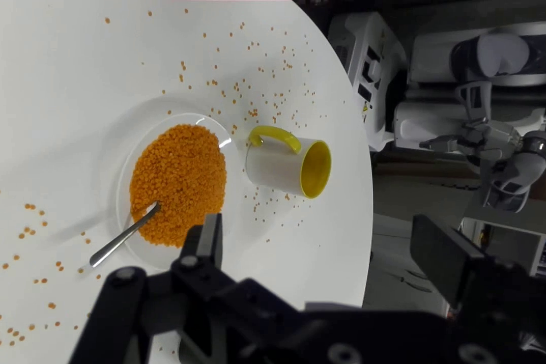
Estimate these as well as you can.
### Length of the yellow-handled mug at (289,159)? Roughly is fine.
About 12 centimetres

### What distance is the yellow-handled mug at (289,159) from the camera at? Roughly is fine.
About 46 centimetres

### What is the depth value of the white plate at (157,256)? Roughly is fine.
About 40 centimetres

